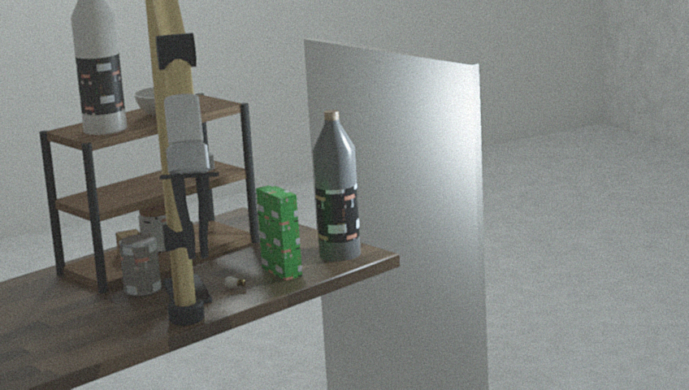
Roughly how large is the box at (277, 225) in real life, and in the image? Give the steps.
True span ≈ 18.8 cm
Opposite edges: (275, 186), (282, 279)
Span in pixels = √((282 − 275)² + (279 − 186)²) = 93 px
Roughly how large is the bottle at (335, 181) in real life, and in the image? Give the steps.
True span ≈ 31.7 cm
Opposite edges: (331, 109), (340, 260)
Span in pixels = √((340 − 331)² + (260 − 109)²) = 151 px
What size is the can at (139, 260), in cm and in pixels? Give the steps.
True span ≈ 12.1 cm
Opposite edges: (137, 235), (143, 296)
Span in pixels = √((143 − 137)² + (296 − 235)²) = 61 px
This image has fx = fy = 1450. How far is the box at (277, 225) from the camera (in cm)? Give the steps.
Distance = focal length × true span ÷ span in pixels = 1450 × 18.8 ÷ 93 = 293.1 cm
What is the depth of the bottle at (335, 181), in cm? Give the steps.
Distance = focal length × true span ÷ span in pixels = 1450 × 31.7 ÷ 151 = 304.4 cm
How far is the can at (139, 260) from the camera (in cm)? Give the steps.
Distance = focal length × true span ÷ span in pixels = 1450 × 12.1 ÷ 61 = 287.6 cm
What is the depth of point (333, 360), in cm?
368.9
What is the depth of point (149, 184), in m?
3.057
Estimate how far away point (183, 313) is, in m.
2.712
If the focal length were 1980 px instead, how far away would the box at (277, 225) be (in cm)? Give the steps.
Distance = focal length × true span ÷ span in pixels = 1980 × 18.8 ÷ 93 = 400.3 cm
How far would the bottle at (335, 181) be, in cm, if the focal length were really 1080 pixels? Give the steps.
Distance = focal length × true span ÷ span in pixels = 1080 × 31.7 ÷ 151 = 226.7 cm
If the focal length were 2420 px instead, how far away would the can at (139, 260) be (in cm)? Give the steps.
Distance = focal length × true span ÷ span in pixels = 2420 × 12.1 ÷ 61 = 480.0 cm
